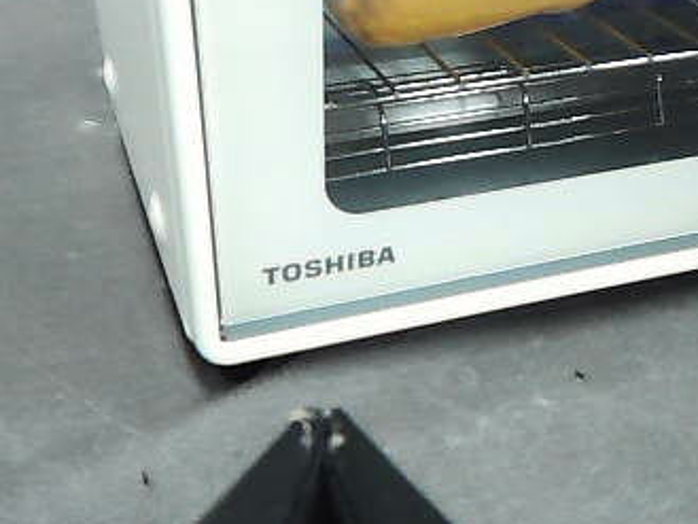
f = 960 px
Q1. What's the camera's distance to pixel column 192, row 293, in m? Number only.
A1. 0.285

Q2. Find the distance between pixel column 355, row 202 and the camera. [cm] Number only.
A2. 28.7

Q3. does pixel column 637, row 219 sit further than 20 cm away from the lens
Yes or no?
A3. Yes

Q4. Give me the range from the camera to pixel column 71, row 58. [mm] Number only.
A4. 554

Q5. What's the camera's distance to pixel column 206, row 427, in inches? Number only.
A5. 12.0

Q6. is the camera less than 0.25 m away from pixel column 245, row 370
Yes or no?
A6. No

